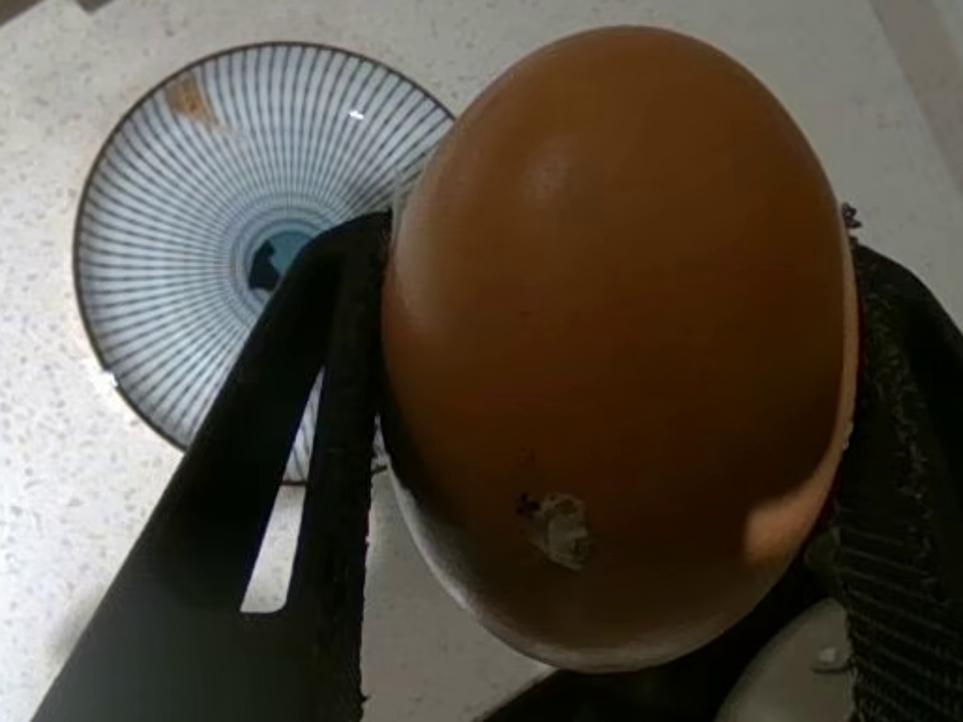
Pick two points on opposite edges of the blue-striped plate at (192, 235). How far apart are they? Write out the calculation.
True span ≈ 15.2 cm
Edge pixels: (94, 350), (350, 53)
Apparent span = √((350 − 94)² + (350 − 53)²) = 392 px
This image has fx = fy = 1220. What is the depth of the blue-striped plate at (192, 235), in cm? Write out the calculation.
Depth = focal length × true span ÷ apparent span = 1220 × 15.2 ÷ 392 = 47.3 cm
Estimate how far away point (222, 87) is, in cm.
47.2
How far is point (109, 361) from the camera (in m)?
0.461
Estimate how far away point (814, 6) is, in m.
0.582
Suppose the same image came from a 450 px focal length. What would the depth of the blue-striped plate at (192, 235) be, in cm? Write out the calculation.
Depth = focal length × true span ÷ apparent span = 450 × 15.2 ÷ 392 = 17.4 cm
